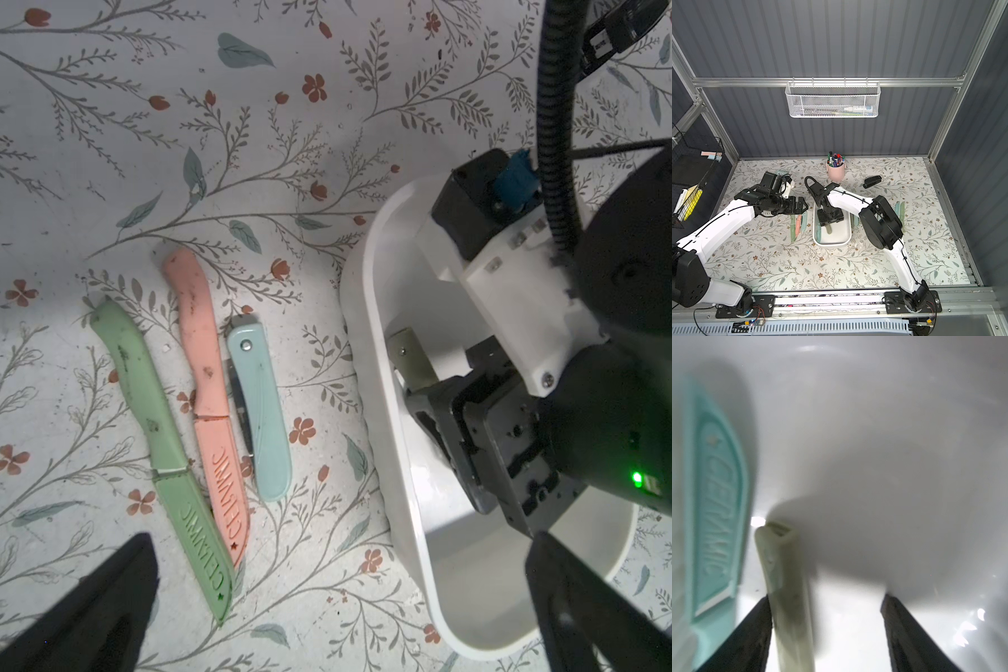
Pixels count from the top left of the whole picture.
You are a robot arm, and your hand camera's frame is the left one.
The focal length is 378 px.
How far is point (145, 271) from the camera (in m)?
0.20
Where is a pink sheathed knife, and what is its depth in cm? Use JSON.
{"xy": [208, 397], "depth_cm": 20.6}
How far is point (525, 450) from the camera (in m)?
0.16
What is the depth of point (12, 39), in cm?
18.2
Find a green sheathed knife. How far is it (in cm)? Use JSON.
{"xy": [173, 433], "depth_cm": 19.8}
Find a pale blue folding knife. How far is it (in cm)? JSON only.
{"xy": [259, 407], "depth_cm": 21.5}
